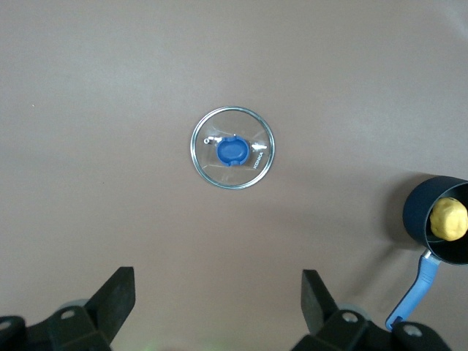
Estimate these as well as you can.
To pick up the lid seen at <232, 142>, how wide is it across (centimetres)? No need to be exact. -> 17
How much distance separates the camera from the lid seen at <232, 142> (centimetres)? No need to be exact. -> 53
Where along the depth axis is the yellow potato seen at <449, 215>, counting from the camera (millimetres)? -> 545
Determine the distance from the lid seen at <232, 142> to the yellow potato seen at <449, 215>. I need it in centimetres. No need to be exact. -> 44
